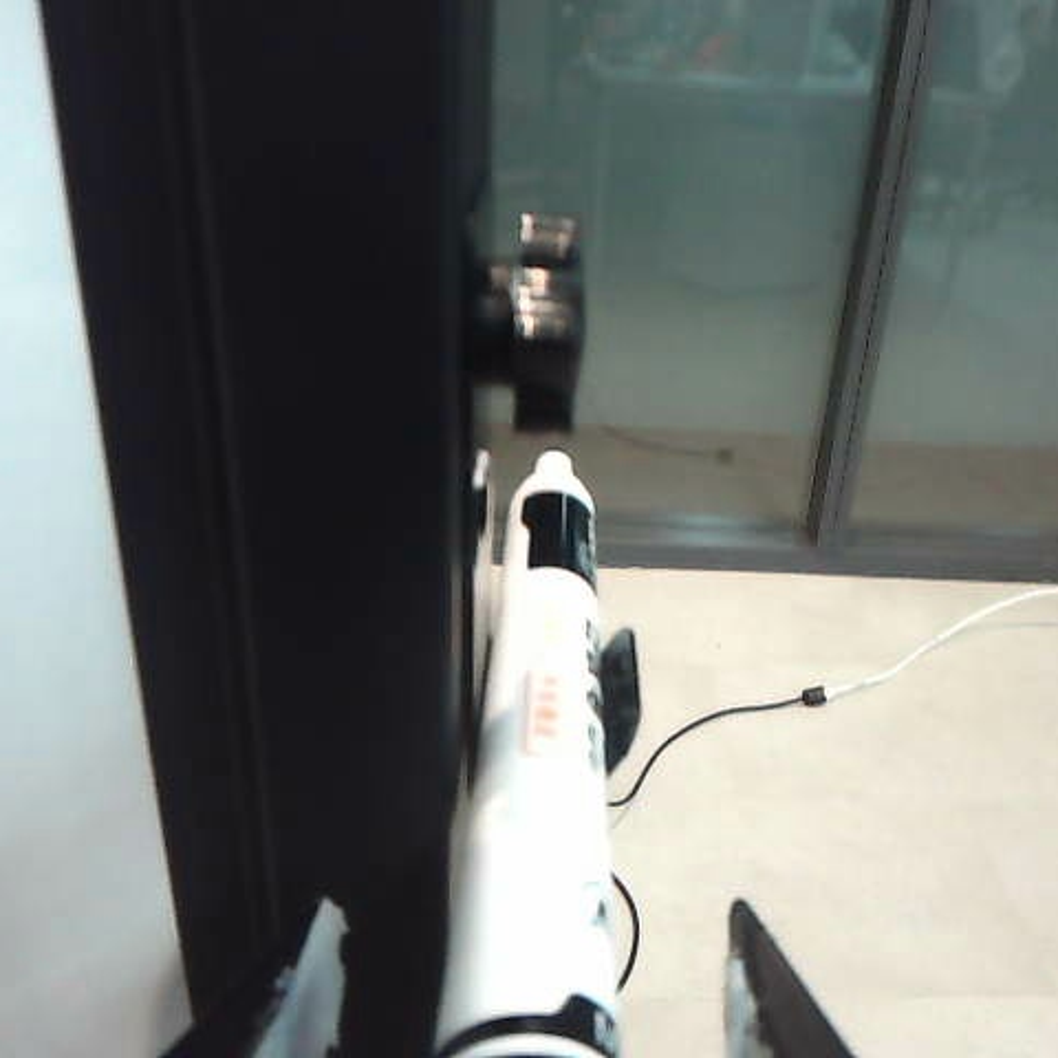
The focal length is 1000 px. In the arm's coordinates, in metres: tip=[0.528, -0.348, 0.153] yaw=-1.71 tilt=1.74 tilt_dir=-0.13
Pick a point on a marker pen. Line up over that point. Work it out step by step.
Marker pen: at (534, 750)
Going straight down, the gripper lands at: (533, 915)
Gap right in the picture ≈ -0.002 m
Gap up in the picture ≈ 0.016 m
Picture right, in the arm's axes = (cos(yaw), sin(yaw)) = (cos(-1.71), sin(-1.71)) = (-0.139, -0.990)
Picture up, in the arm's axes = (-sin(yaw), cos(yaw)) = (0.990, -0.139)
Move = gap right × picture right + gap up × picture up = -0.002 × (-0.139, -0.990) + 0.016 × (0.990, -0.139) = (0.016, 0.000) m
Goal = tip + move = (0.528, -0.348) + (0.016, 0.000) = (0.544, -0.348) m
Length of the move = √(0.016² + 0.000²) = 0.016 m
Lined up to begin with (within 0.02 m)? 0.016 < 0.02, so yes
